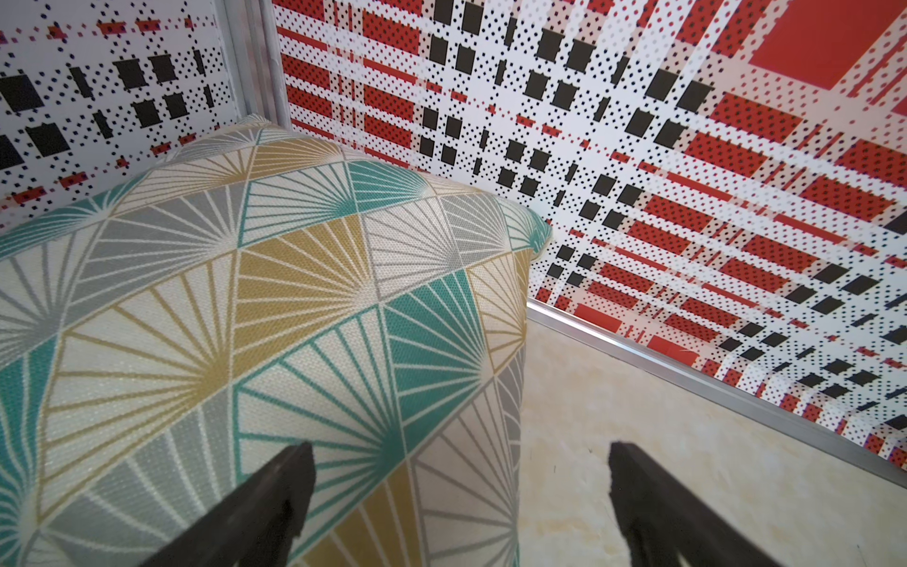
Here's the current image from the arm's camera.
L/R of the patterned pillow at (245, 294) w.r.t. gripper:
left
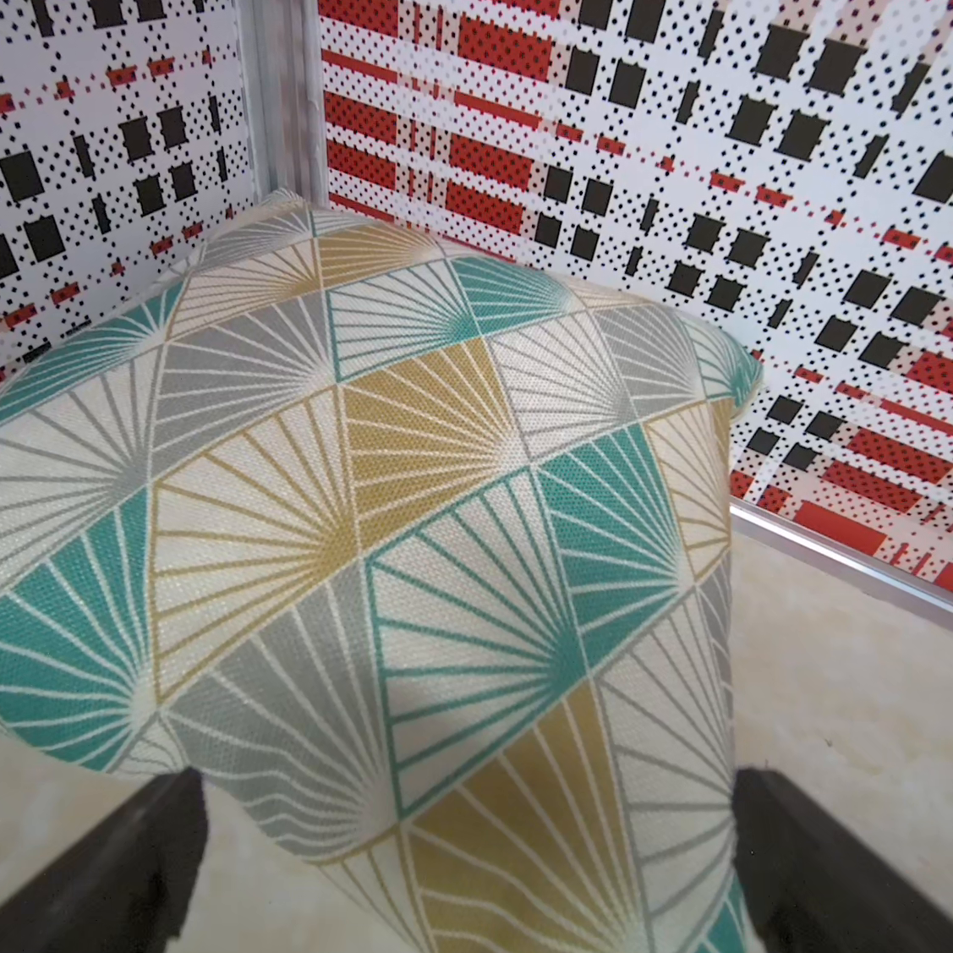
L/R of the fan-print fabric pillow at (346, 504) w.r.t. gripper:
left
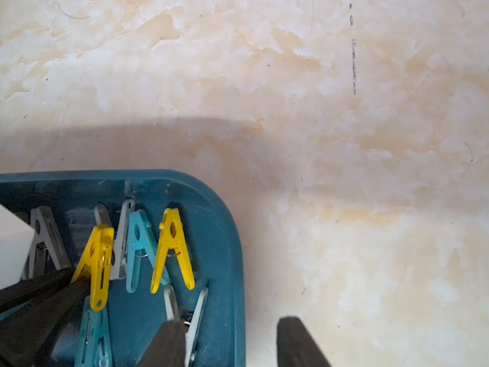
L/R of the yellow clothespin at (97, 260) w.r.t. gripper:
left
